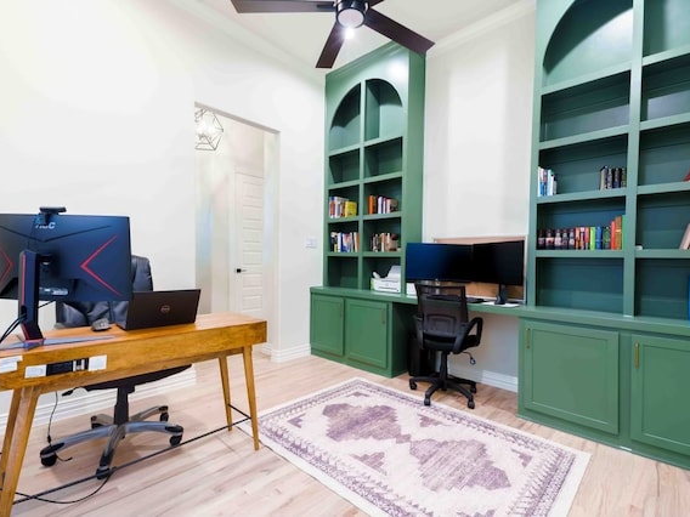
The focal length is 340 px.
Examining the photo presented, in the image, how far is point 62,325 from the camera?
6.51 ft

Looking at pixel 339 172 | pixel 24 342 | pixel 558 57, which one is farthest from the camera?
pixel 339 172

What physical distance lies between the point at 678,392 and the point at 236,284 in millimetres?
4552

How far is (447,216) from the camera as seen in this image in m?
3.39

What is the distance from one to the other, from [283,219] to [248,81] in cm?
142

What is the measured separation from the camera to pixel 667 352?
6.02 ft

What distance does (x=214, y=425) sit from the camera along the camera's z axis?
2357 mm

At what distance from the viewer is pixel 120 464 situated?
1935mm

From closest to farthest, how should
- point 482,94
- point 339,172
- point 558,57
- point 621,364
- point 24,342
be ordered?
point 24,342 → point 621,364 → point 558,57 → point 482,94 → point 339,172

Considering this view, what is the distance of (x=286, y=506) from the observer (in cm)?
159

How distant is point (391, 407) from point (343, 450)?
68 centimetres

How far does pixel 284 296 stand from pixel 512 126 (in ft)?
9.31

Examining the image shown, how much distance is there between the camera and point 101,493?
5.57 feet

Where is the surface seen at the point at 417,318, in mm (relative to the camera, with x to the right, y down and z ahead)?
(610, 503, 2805)

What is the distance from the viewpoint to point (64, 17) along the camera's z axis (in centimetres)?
246

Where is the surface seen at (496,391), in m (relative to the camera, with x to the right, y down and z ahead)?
(1.34, 1.18, 2.94)

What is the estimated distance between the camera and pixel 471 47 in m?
3.22

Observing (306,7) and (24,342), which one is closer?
(24,342)

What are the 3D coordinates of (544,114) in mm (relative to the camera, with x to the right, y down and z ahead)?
(1637, -1176, 2692)

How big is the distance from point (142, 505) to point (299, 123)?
357 cm

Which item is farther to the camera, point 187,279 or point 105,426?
point 187,279

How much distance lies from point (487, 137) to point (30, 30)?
3.53 meters

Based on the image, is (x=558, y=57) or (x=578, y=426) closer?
(x=578, y=426)
